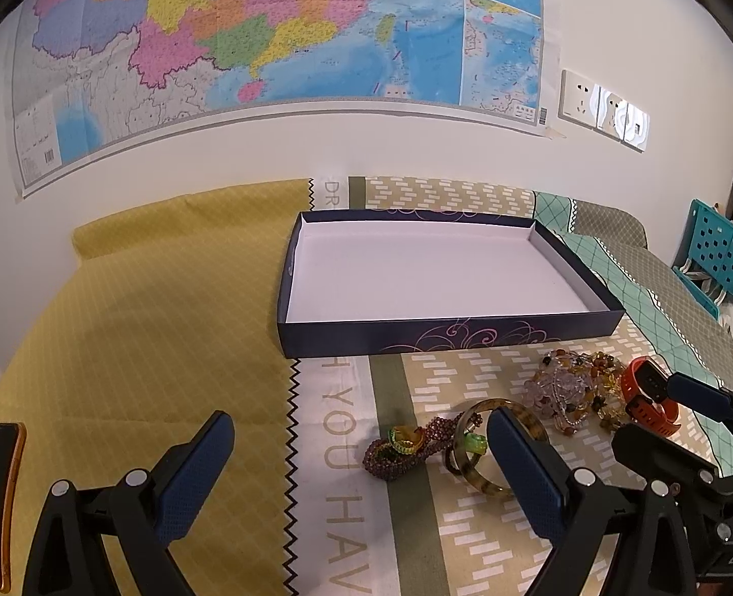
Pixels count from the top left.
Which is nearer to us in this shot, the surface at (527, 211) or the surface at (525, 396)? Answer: The surface at (525, 396).
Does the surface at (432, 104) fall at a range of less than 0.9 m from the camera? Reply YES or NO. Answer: YES.
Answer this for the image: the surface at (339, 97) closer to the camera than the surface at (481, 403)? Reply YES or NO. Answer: NO.
